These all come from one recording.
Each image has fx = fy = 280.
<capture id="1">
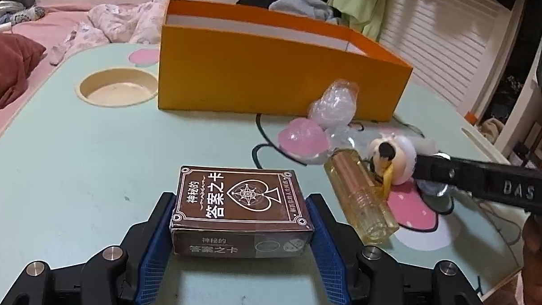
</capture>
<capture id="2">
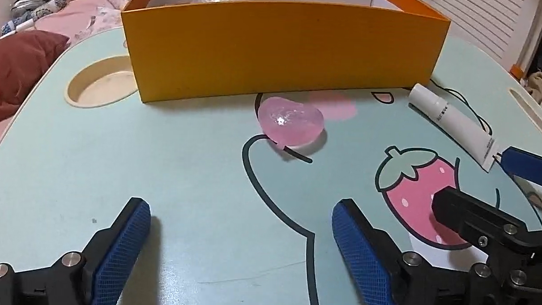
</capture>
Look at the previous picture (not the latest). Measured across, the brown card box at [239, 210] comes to 5.4cm.
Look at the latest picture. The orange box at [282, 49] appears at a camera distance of 16.9cm.
